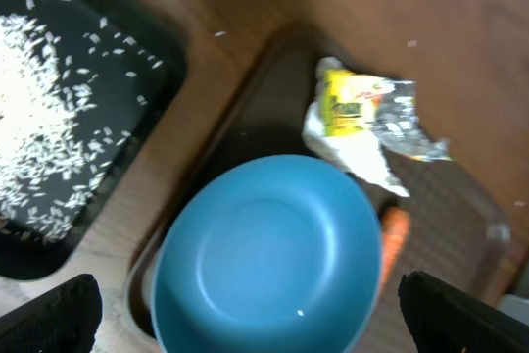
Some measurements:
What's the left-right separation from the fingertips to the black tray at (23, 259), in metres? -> Left: 0.155m
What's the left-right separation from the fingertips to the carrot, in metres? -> Right: 0.150m
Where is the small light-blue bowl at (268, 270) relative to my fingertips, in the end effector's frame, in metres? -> Right: 0.019m, down: 0.137m and forward: 0.159m
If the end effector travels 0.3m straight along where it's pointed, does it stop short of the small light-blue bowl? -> No
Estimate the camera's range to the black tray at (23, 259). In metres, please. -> 0.218m
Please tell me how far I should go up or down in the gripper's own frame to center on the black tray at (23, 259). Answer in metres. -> Down: 0.074m
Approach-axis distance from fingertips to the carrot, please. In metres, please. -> 0.201m
